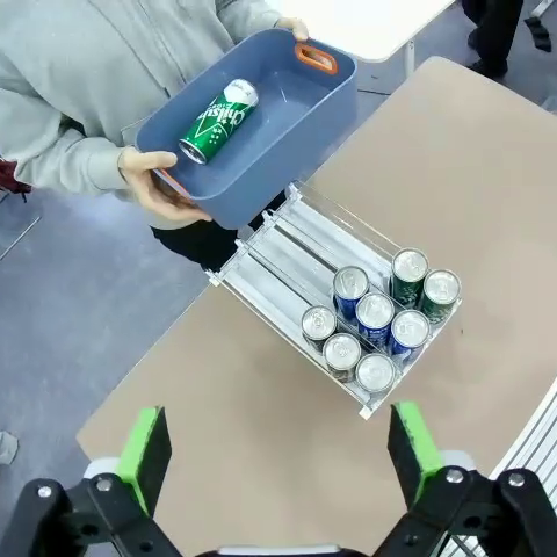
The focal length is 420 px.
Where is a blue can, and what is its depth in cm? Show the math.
Location: (375, 310)
Edges: (357, 316), (389, 323)
Size in pixels = sqrt((389 - 357)**2 + (323 - 316)**2) = 33 px
True size ~ 4.5 cm
Depth = focal length * true size / size in pixels = 420 * 4.5 / 33 = 57.3 cm
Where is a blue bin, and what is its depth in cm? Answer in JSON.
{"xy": [303, 80], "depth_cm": 59.5}
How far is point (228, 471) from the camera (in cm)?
64.7
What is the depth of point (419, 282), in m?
0.56
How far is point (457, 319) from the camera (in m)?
0.66
